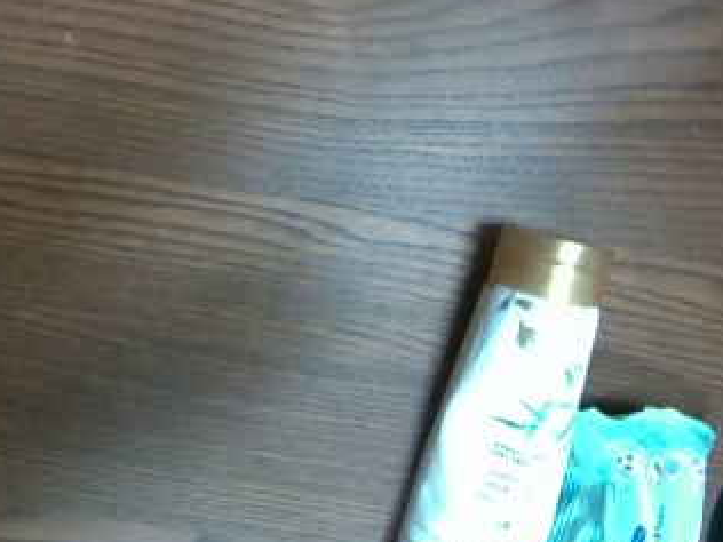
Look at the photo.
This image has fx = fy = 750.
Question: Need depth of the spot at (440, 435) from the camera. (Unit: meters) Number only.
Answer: 0.336

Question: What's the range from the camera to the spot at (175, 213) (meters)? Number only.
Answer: 0.331

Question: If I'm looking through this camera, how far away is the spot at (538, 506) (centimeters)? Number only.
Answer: 33.3

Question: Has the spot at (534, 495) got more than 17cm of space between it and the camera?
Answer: Yes

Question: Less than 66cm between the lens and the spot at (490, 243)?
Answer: Yes

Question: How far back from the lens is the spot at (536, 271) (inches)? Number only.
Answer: 12.5

